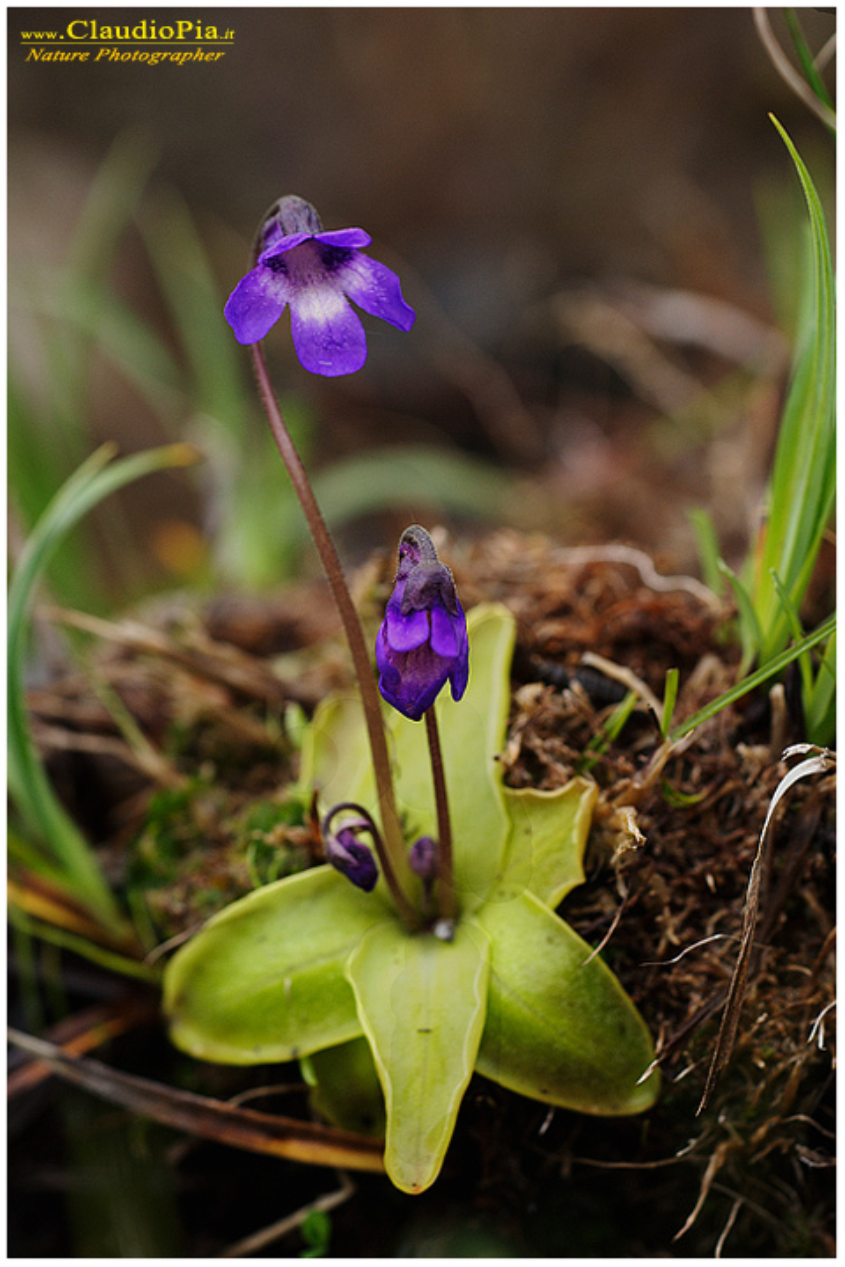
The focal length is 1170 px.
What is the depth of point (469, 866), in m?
0.15
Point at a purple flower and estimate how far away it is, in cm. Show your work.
Location: (421, 630)
Edges: (418, 720), (423, 528)
Span in the image = sqrt((423 - 418)^2 + (720 - 528)^2) = 192 px
Actual span ≈ 2.0 cm
Distance = focal length * actual span / span in the image = 1170 * 2.0 / 192 = 12.2 cm
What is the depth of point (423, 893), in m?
0.15
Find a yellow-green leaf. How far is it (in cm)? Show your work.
Location: (419, 1037)
Edges: (419, 1192), (423, 935)
Span in the image = sqrt((423 - 419)^2 + (1192 - 935)^2) = 257 px
Actual span ≈ 2.9 cm
Distance = focal length * actual span / span in the image = 1170 * 2.9 / 257 = 13.2 cm
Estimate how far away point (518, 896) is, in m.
0.14
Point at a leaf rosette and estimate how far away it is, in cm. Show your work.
Location: (423, 984)
Edges: (365, 1127), (513, 620)
Span in the image = sqrt((513 - 365)^2 + (1127 - 620)^2) = 528 px
Actual span ≈ 6.5 cm
Distance = focal length * actual span / span in the image = 1170 * 6.5 / 528 = 14.4 cm
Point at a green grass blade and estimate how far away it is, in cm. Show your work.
Location: (800, 440)
Edges: (768, 657), (778, 124)
Span in the image = sqrt((778 - 768)^2 + (657 - 124)^2) = 533 px
Actual span ≈ 6.8 cm
Distance = focal length * actual span / span in the image = 1170 * 6.8 / 533 = 14.9 cm
